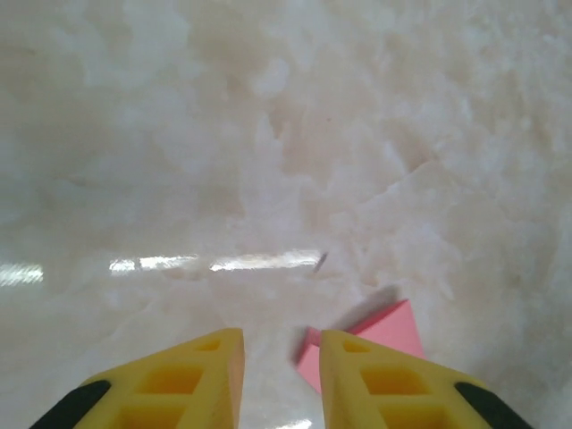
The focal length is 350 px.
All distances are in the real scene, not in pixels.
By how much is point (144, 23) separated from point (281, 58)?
0.215 ft

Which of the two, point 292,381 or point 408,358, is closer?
point 408,358

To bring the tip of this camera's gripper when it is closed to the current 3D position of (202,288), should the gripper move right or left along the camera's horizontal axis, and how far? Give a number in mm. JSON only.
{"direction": "left", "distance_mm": 35}

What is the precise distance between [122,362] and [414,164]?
19.2cm

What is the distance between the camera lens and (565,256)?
313 mm

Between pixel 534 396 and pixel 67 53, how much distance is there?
15.03 inches

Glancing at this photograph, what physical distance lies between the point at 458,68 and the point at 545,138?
124mm

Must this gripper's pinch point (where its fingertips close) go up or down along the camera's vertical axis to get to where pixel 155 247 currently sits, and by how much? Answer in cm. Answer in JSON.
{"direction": "up", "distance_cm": 2.2}

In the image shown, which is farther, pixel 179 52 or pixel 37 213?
pixel 179 52

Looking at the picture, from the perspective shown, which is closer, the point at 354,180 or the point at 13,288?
the point at 13,288

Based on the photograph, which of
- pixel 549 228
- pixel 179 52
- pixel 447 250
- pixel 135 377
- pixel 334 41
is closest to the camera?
pixel 135 377

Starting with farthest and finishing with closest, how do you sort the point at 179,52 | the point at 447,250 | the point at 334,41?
the point at 447,250 > the point at 334,41 > the point at 179,52

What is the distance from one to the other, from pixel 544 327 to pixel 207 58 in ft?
1.089

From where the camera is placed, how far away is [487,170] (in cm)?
26.0

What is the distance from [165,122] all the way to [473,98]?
8.75 inches

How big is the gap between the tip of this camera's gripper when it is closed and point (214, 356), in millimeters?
25

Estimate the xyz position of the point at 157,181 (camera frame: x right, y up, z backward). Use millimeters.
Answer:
(-51, 15, -146)

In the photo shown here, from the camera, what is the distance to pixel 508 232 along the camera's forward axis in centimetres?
27.1

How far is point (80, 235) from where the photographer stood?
13.2cm

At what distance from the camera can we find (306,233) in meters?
0.181

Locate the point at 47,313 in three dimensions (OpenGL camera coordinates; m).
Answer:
(-0.084, -0.035, -0.126)

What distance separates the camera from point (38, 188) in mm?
126

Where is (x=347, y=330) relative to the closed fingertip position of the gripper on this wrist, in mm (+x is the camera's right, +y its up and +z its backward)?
(36, -27, -98)

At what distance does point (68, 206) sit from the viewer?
130 millimetres

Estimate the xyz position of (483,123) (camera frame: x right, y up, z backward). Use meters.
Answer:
(0.151, 0.070, -0.260)

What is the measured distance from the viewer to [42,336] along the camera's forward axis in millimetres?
125

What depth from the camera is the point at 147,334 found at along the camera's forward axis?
0.467 feet
